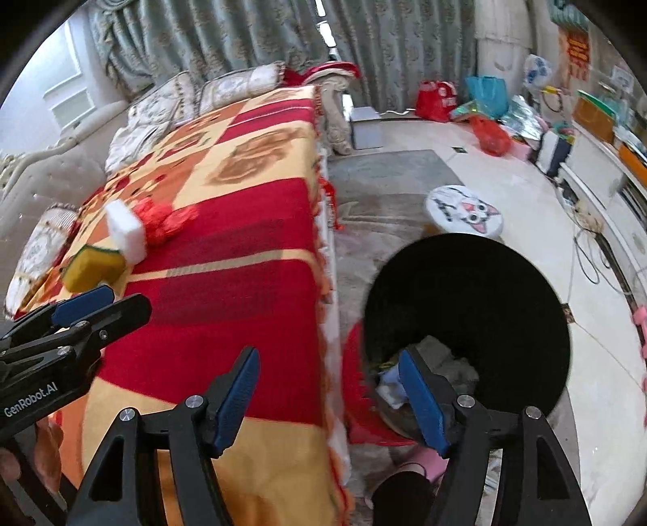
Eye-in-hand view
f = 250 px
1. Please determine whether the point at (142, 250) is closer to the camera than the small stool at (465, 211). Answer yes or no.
Yes
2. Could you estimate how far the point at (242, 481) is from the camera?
Around 12.0 centimetres
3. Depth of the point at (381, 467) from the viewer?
Around 47.4 centimetres
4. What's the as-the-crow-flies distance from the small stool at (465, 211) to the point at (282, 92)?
Around 76.8 centimetres
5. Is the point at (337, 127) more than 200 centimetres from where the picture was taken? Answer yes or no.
No
